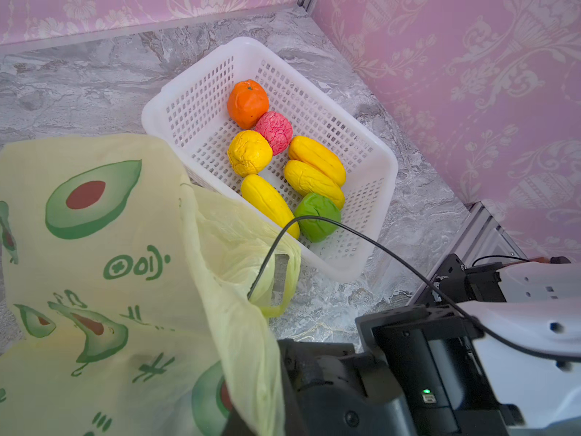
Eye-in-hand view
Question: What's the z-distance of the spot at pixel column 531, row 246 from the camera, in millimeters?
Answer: Estimated at 667 millimeters.

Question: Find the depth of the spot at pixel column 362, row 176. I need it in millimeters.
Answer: Approximately 486 millimeters.

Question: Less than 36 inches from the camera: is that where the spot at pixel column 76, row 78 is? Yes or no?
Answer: yes

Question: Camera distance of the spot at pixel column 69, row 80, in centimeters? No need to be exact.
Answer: Approximately 36 centimeters.

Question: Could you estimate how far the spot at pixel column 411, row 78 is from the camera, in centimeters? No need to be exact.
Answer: The spot at pixel column 411, row 78 sits about 67 centimeters away.

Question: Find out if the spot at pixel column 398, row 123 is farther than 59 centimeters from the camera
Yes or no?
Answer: yes

